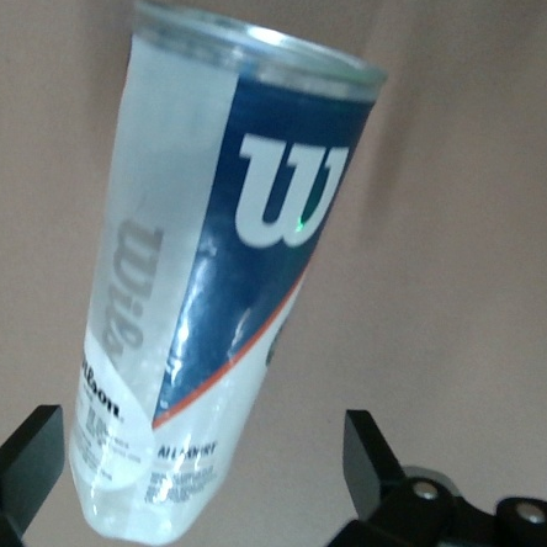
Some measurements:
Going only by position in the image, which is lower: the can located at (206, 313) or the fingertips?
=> the fingertips
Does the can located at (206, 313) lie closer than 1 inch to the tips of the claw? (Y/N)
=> N
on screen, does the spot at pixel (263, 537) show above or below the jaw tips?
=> below
